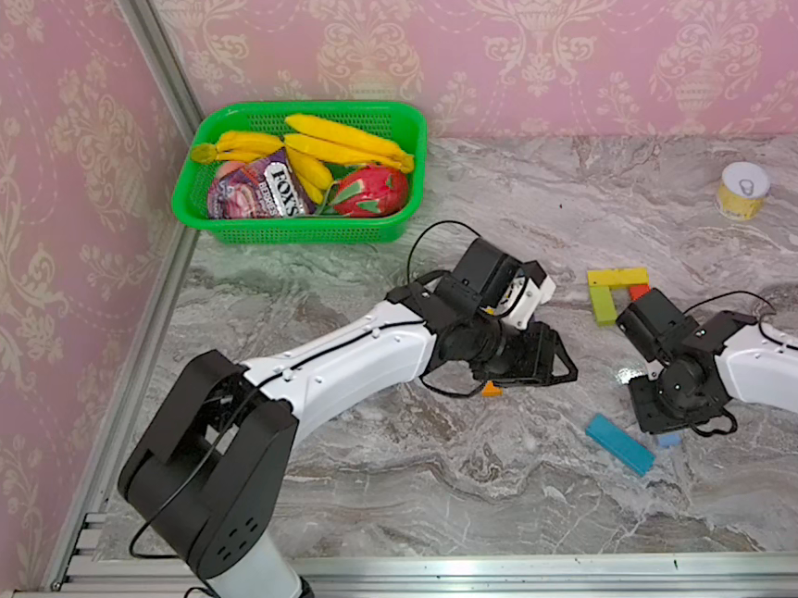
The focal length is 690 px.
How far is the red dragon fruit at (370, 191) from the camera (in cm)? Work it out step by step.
Real size ≈ 12.7 cm
Edges: (329, 191), (411, 191)
Size in the image = 411 - 329 = 82 px
Distance = focal length × real size / size in the image = 690 × 12.7 / 82 = 106.9 cm
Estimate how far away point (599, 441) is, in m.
0.89
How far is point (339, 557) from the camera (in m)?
0.81
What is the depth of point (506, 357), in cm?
75.3
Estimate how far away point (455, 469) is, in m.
0.87
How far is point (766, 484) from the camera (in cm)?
86.2
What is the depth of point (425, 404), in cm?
92.9
